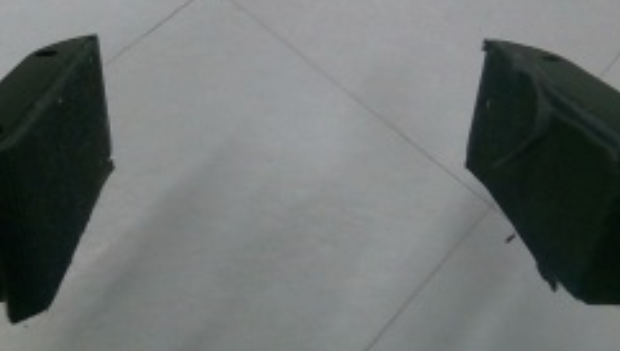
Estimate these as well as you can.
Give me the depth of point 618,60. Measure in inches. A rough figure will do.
Roughly 6 in.
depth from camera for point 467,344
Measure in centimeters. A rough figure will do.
12 cm, roughly.
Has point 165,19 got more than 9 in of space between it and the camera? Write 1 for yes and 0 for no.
0
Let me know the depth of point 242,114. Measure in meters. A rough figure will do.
0.14 m or so.
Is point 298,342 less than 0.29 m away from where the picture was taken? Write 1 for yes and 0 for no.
1
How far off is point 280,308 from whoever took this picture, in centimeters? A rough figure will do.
Point 280,308 sits about 12 cm away.
